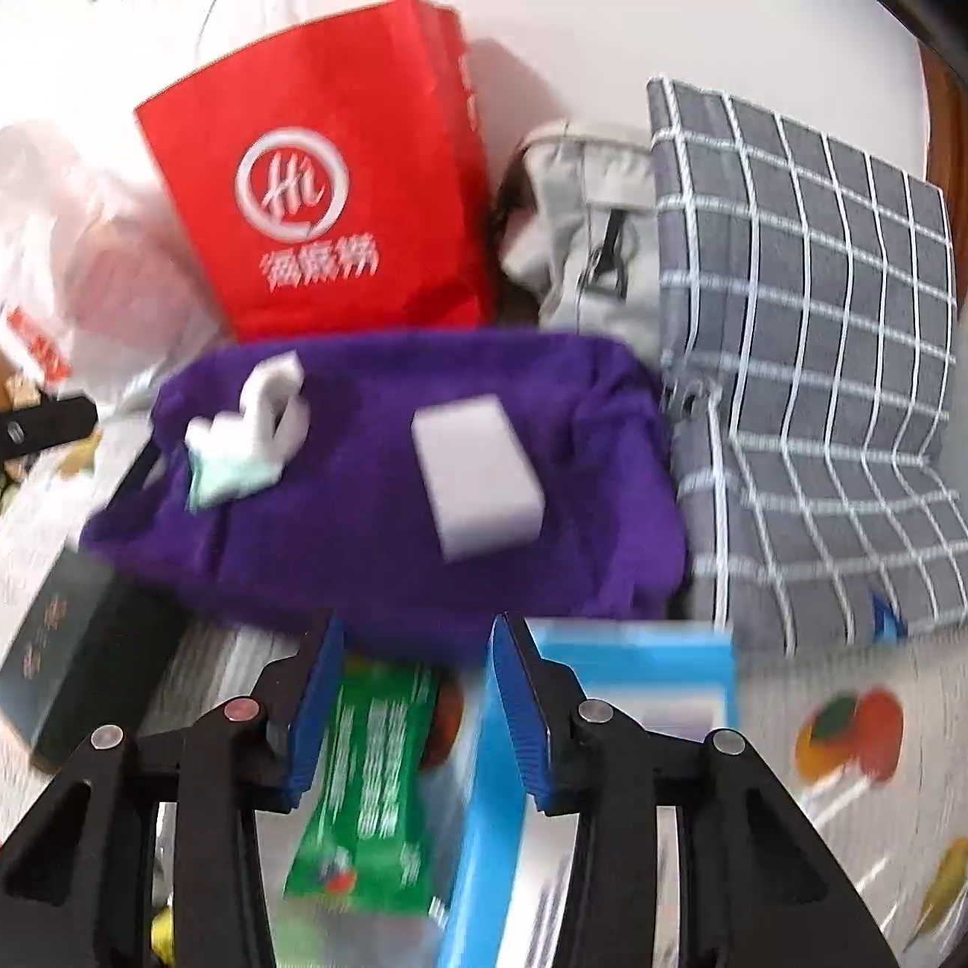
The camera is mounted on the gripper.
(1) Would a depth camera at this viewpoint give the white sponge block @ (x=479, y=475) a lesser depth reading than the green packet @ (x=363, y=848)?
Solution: no
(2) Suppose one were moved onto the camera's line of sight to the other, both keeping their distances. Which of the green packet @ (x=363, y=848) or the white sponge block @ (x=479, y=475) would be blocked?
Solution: the white sponge block
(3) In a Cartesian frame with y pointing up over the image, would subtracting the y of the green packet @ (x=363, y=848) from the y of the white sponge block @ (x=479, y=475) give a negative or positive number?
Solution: positive
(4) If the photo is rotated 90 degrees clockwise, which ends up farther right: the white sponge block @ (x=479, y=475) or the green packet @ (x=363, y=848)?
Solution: the white sponge block
